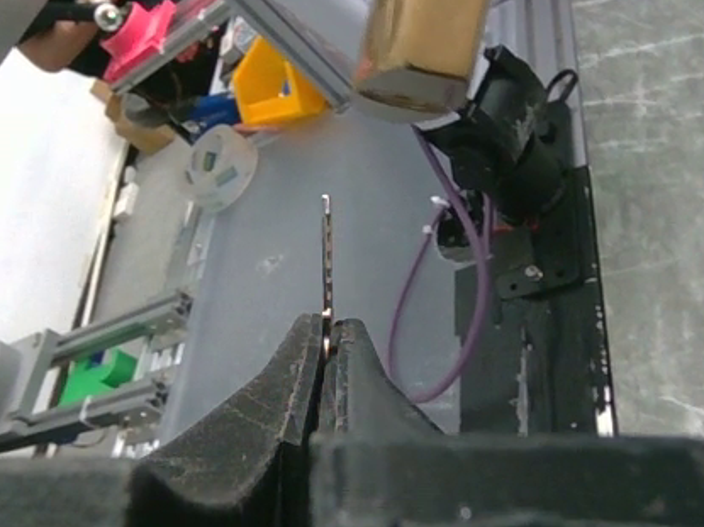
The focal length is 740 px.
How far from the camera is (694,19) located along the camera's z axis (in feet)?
2.048

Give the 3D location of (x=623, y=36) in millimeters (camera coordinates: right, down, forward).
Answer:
(251, -210, 668)

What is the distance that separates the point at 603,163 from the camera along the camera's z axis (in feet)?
1.998

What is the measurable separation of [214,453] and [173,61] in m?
1.479

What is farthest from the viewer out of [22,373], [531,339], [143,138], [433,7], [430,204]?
[143,138]

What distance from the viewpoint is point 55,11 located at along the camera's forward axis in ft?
4.690

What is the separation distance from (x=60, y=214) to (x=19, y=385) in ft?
7.009

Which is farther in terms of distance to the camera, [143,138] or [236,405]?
[143,138]

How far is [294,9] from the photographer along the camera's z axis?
0.484 meters

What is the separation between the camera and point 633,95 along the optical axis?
0.626 metres

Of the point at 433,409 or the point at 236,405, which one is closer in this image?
the point at 236,405

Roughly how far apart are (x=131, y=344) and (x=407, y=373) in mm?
466

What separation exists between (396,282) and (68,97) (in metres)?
2.922

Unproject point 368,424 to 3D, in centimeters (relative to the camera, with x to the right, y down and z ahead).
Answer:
(0.2, 1.9, 8.6)

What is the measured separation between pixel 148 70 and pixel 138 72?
2.1 cm

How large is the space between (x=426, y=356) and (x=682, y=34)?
35.6cm

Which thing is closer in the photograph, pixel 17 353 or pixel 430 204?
pixel 430 204

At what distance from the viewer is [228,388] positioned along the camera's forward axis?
2.540ft

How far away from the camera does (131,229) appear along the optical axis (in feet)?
10.092

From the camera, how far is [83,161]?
10.362 ft

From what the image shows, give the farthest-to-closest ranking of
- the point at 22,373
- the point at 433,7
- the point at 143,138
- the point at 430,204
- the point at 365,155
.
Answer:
the point at 143,138
the point at 22,373
the point at 365,155
the point at 430,204
the point at 433,7

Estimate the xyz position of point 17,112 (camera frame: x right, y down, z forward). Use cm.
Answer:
(-134.6, -60.9, 295.6)

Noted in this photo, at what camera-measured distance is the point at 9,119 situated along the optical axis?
2912 millimetres
